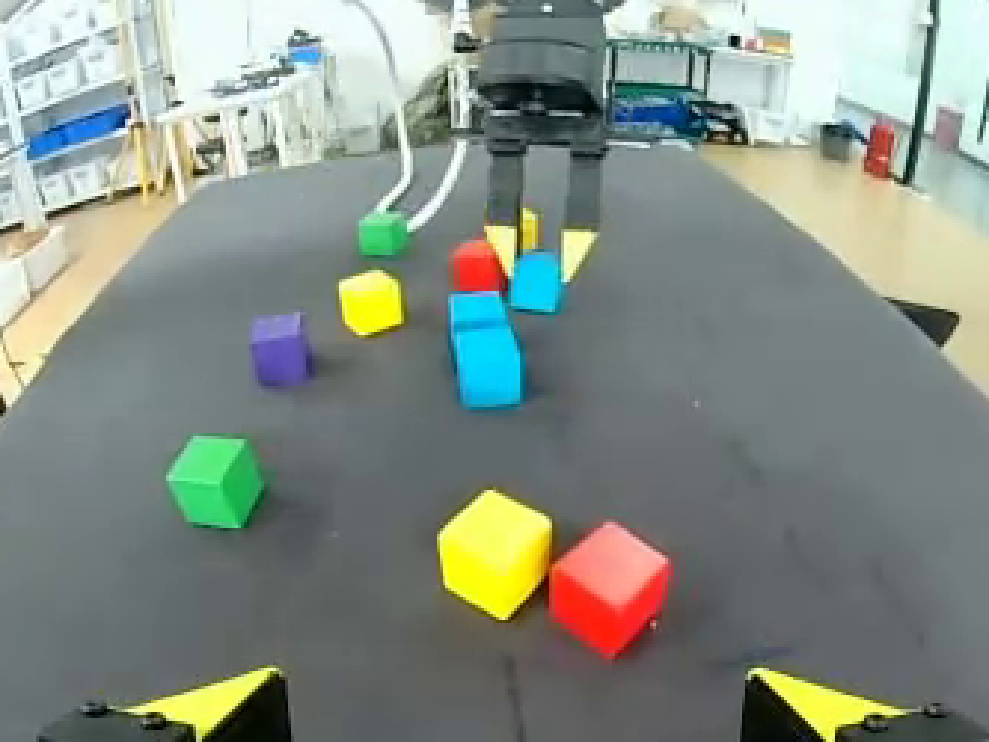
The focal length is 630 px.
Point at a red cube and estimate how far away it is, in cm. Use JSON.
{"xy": [610, 583], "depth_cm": 20.3}
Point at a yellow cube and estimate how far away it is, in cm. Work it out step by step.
Location: (497, 547)
Edges: (467, 598), (522, 506)
Span in pixels = √((522 - 467)² + (598 - 506)²) = 107 px
Real span ≈ 4.0 cm
Distance = focal length × real span / span in pixels = 630 × 4.0 / 107 = 23.6 cm
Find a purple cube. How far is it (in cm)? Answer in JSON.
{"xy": [277, 339], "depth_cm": 32.8}
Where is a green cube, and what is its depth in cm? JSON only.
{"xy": [218, 482], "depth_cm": 23.9}
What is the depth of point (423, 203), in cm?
58.9
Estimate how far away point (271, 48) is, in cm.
312.0
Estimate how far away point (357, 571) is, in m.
0.244
